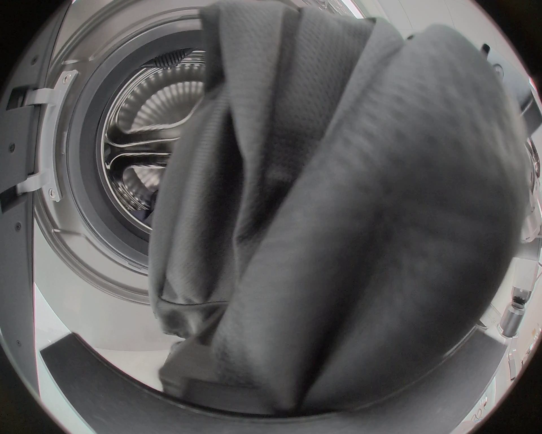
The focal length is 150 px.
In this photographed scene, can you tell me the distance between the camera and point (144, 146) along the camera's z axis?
0.279m

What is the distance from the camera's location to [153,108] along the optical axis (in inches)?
9.86

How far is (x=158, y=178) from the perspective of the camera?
0.341m

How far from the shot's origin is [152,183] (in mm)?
340
